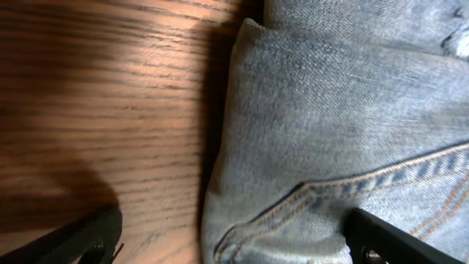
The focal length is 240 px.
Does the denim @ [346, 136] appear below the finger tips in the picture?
No.
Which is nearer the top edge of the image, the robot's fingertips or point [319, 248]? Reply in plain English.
The robot's fingertips are nearer the top of the image than point [319, 248].
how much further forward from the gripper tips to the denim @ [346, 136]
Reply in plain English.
0.7 inches from the fingertips.
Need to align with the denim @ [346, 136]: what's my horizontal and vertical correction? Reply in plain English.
Move 1.9 inches right and 1.1 inches up to align with the denim @ [346, 136].
